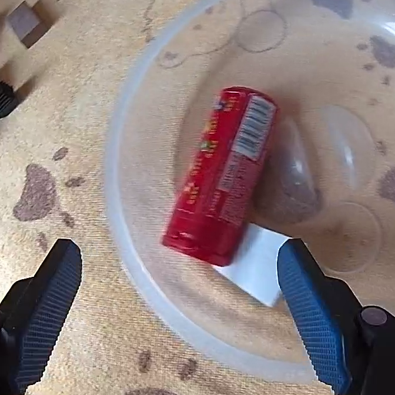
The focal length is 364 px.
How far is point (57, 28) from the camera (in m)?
0.309
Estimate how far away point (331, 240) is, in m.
0.169
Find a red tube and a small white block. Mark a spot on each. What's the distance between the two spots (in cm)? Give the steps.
Red tube: at (224, 173), depth ≈ 17.1 cm
Small white block: at (257, 266), depth ≈ 15.4 cm
Gap in the image plane ≈ 4.3 cm
Depth gap = 17.1 - 15.4 = 1.7 cm
Total distance = √(gap in the image plane² + depth gap²) = √(4.3² + 1.7²) = 4.6 cm
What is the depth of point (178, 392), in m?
0.163
